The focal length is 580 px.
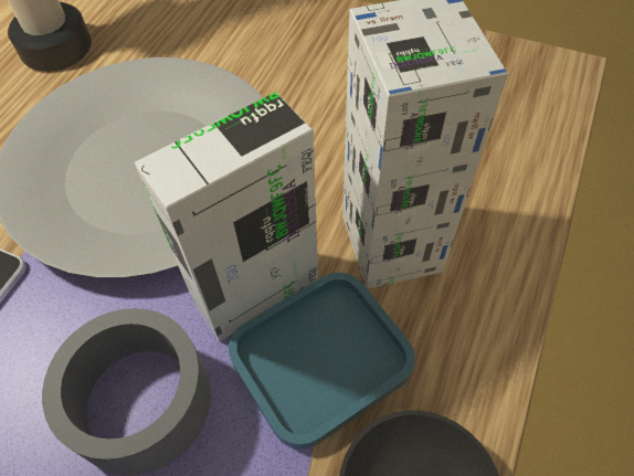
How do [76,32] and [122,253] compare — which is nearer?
[122,253]

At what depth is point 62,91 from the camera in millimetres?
552

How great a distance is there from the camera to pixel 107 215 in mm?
495

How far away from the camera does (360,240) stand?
1.437ft

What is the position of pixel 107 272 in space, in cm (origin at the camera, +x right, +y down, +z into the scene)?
(-15.9, 2.6, 44.2)

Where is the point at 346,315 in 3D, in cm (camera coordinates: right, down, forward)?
(2.2, 5.9, 44.2)

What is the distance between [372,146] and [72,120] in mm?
339

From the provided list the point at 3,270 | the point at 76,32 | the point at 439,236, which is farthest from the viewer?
the point at 76,32

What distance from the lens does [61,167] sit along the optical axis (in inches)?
20.62

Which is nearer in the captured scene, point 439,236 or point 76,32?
point 439,236

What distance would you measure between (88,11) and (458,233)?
0.484m

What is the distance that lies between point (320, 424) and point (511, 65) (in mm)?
410

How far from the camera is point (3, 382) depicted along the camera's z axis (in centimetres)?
42.0

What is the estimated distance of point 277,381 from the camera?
0.414 m

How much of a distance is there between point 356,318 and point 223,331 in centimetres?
9.9

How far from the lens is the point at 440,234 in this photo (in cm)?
41.4

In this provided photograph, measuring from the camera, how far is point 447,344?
432 millimetres
